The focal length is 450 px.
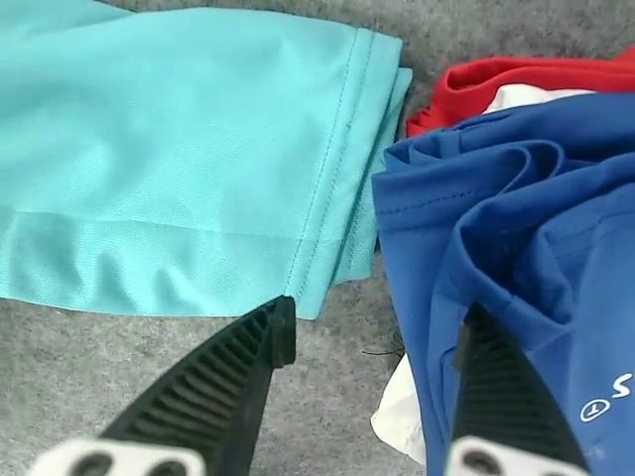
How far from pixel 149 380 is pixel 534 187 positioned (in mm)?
221

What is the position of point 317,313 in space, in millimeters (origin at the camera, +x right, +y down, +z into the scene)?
(-5, 38, 224)

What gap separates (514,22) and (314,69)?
84 millimetres

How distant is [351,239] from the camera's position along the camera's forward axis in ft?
0.704

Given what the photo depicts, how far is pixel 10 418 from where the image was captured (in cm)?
25.8

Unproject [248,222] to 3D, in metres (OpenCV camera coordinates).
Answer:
(-0.038, -0.008, 0.214)

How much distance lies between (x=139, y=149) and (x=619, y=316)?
19.7cm

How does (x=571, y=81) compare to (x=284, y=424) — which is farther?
(x=284, y=424)

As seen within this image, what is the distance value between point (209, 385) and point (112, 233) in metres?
0.149

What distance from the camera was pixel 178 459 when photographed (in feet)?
0.236

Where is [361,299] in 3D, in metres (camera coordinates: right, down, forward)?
(0.018, 0.032, 0.230)

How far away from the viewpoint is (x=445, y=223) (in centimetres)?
13.2

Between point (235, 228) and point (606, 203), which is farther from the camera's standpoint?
point (235, 228)

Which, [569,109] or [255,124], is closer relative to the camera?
[569,109]

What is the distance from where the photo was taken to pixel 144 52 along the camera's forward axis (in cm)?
18.7

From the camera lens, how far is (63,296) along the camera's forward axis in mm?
226

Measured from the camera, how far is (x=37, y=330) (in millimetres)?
236

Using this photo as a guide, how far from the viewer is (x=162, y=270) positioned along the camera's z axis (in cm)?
22.3

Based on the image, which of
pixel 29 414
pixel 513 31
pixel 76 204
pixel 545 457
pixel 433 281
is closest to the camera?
pixel 545 457

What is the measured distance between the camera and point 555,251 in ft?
0.397

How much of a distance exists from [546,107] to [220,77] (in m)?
0.128

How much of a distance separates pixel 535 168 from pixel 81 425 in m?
0.273

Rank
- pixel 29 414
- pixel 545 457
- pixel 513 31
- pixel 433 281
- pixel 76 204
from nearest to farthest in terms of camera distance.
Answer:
1. pixel 545 457
2. pixel 433 281
3. pixel 513 31
4. pixel 76 204
5. pixel 29 414
